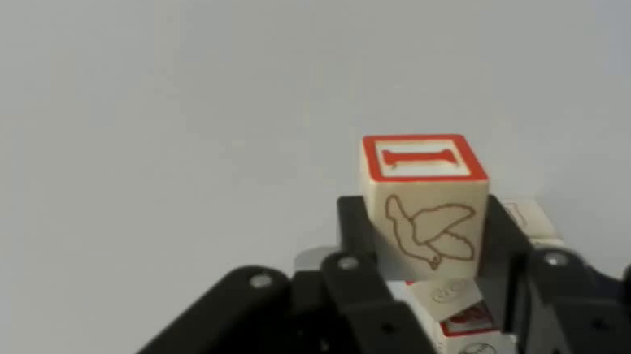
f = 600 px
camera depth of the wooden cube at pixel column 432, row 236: 14.9 cm
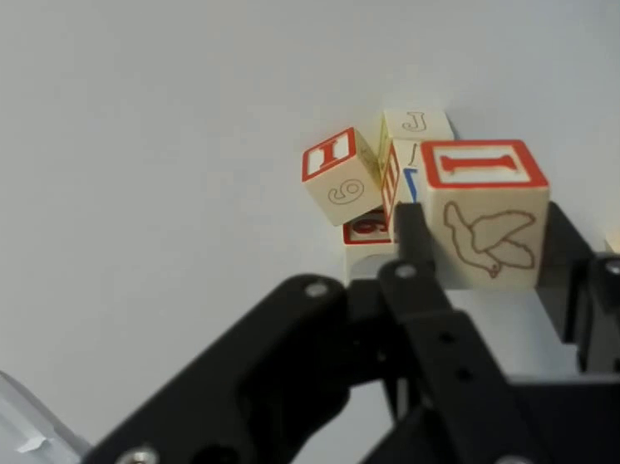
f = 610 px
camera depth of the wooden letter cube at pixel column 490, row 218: 15.3 cm
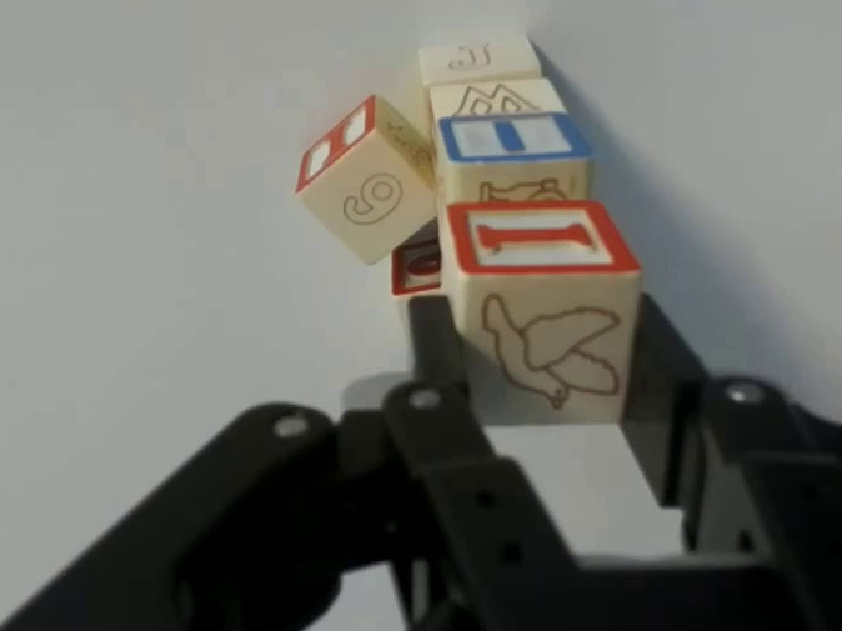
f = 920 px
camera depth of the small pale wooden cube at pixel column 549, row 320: 15.4 cm
